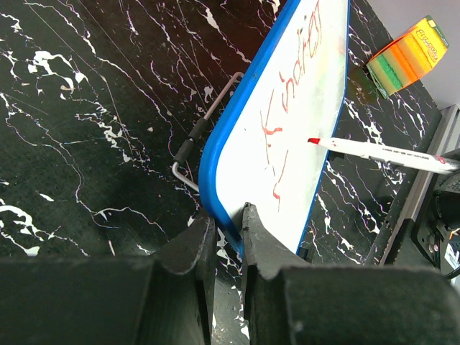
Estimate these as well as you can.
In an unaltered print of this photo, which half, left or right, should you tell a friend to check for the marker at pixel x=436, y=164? right
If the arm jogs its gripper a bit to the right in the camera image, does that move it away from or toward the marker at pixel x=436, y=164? toward
